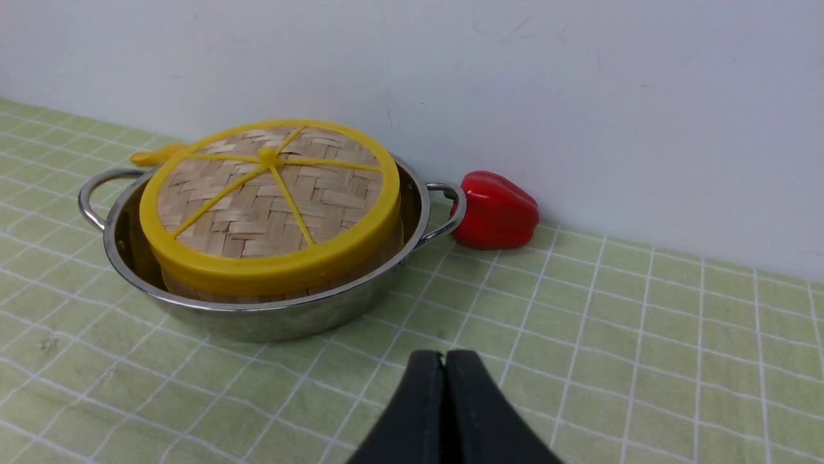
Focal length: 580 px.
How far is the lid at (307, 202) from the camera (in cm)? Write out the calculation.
True size ~ 21.4 cm
Endpoints: (141, 221), (398, 193)
Size in the image = sqrt((398 - 141)**2 + (221 - 193)**2) = 259 px
Depth = focal length * true size / size in the image = 580 * 21.4 / 259 = 47.9 cm
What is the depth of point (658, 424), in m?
0.431
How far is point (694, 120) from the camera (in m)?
0.523
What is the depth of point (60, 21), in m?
0.724
